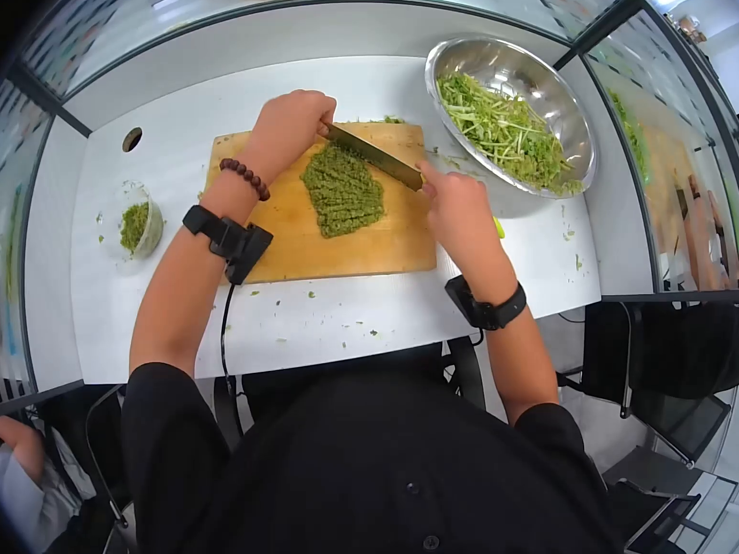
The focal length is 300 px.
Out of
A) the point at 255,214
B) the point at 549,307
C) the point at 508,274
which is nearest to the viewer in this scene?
the point at 508,274

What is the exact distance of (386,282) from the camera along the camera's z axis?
0.388 m

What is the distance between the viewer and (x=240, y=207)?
265 mm

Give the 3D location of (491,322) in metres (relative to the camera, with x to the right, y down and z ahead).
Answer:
(0.134, 0.049, 0.303)

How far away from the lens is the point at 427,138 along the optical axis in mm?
420

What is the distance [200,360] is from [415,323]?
30.9 cm

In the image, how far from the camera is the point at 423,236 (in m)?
0.387

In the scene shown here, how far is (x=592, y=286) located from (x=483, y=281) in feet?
1.074

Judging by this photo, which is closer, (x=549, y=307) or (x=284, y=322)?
(x=284, y=322)

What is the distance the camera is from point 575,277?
1.414ft

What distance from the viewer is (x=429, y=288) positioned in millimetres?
395

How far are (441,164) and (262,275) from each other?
305mm

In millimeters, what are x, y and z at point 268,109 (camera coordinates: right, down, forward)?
(-120, -193, 286)

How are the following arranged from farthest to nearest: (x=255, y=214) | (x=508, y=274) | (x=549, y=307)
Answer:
(x=549, y=307) > (x=255, y=214) > (x=508, y=274)

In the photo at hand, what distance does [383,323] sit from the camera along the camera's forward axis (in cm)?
39.0

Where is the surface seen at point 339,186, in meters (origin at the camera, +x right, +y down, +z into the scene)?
(-0.041, -0.118, 0.371)

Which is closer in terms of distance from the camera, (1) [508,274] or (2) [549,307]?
(1) [508,274]

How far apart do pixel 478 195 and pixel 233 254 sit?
265 millimetres

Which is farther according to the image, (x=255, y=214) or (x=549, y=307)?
(x=549, y=307)

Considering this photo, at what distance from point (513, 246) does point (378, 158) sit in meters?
0.248

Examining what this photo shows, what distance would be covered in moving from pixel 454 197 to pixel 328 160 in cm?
17.9

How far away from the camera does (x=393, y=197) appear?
0.383 metres

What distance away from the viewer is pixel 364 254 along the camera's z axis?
378mm
